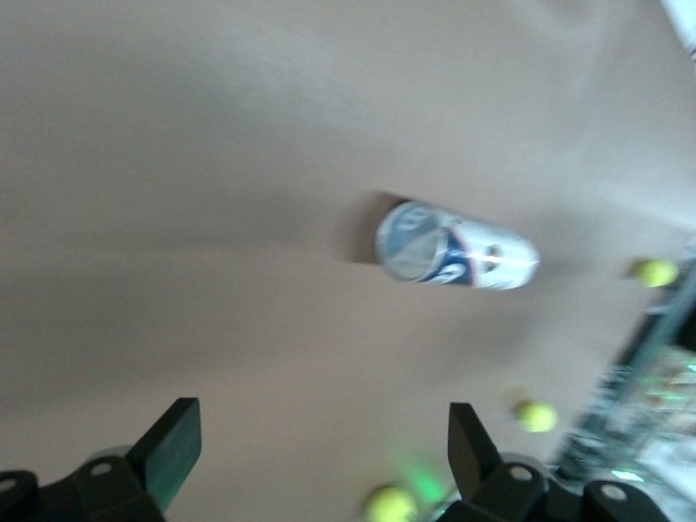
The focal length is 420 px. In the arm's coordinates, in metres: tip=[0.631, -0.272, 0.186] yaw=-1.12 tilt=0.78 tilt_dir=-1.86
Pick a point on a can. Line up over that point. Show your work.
Can: at (426, 244)
Spot straight below the gripper: (171, 237)
Offset right in the picture ≈ 0.201 m
Offset up in the picture ≈ -0.055 m
Picture right, in the arm's axes = (cos(yaw), sin(yaw)) = (cos(-1.12), sin(-1.12)) = (0.436, -0.900)
Picture up, in the arm's axes = (-sin(yaw), cos(yaw)) = (0.900, 0.436)
Move = offset right * picture right + offset up * picture up = 0.201 * (0.436, -0.900) + (-0.055) * (0.900, 0.436) = (0.038, -0.205) m
Goal = tip + move = (0.631, -0.272) + (0.038, -0.205) = (0.669, -0.477) m
Distance to move = sqrt(0.038^2 + (-0.205)^2) = 0.208 m
Lined up before moving (within 0.02 m)? 0.208 >= 0.02, so no
